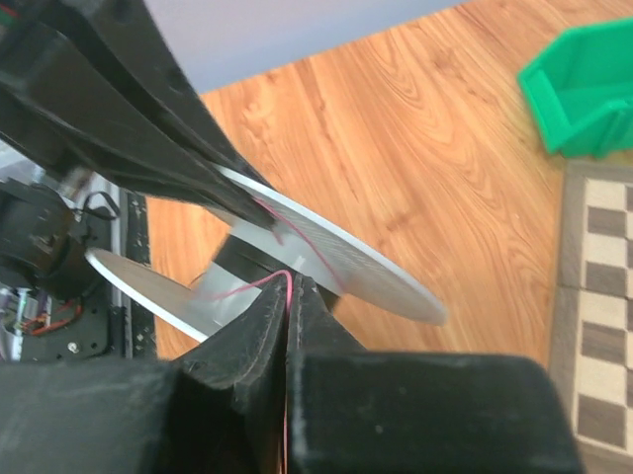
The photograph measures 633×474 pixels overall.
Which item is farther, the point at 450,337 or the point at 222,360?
the point at 450,337

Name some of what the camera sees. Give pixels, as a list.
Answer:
- spool [325, 252]
- pink cable [245, 287]

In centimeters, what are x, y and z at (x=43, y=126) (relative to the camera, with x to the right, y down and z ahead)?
(-9.4, -3.8, 14.1)

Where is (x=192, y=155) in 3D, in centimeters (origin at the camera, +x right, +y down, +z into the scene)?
(-4.9, -3.2, 16.7)

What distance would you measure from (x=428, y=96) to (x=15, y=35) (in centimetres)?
50.4

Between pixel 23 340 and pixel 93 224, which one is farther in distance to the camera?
pixel 93 224

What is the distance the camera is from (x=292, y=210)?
0.580ft

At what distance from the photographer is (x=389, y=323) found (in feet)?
1.332

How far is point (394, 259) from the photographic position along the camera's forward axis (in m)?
0.438

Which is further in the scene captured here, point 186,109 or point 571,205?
point 571,205

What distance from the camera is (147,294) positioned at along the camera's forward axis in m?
0.179

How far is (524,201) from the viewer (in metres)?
0.445

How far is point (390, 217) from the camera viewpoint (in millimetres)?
465

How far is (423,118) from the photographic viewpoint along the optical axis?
0.528 m

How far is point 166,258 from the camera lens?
1.609 feet

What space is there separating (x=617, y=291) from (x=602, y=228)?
0.203 feet

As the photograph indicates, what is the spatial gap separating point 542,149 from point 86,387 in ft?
1.730

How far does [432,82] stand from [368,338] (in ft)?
1.151
